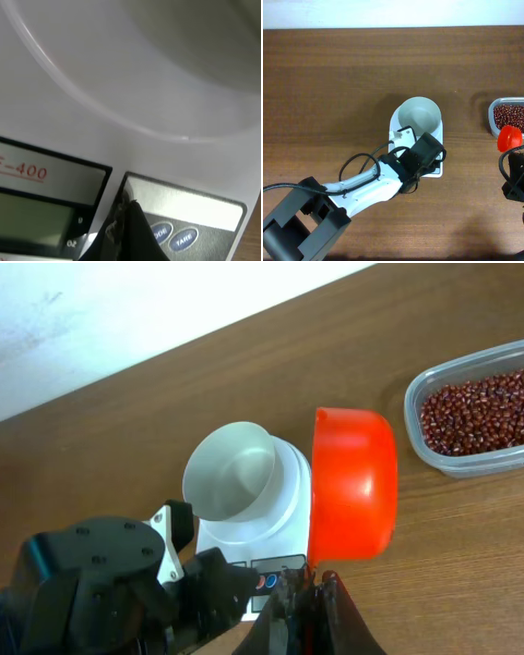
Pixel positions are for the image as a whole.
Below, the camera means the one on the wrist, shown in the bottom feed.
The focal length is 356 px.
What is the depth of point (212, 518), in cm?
38.0
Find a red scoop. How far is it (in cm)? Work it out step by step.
Pixel: (352, 486)
Endpoints: (352, 559), (357, 409)
Apparent size = √((357 - 352)² + (559 - 409)²) = 150 px
Actual size ≈ 4.4 cm
Distance = focal length × actual size / apparent size = 356 × 4.4 / 150 = 10.4 cm
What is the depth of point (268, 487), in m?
0.367
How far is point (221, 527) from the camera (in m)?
0.415
